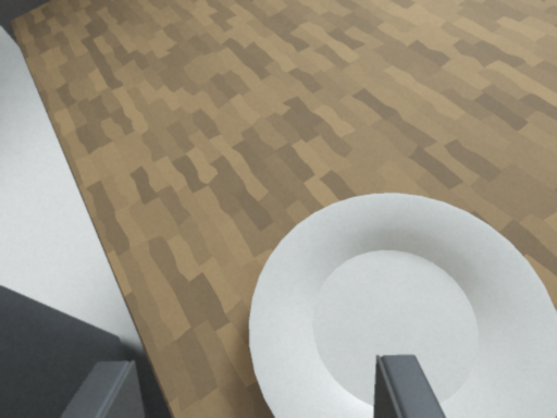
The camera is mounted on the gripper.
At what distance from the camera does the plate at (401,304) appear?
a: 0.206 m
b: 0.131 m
a
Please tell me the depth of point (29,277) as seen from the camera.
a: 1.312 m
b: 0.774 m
a
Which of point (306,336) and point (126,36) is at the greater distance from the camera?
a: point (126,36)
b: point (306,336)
a
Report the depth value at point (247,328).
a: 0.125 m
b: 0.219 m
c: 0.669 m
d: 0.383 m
b
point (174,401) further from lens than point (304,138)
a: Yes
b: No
b
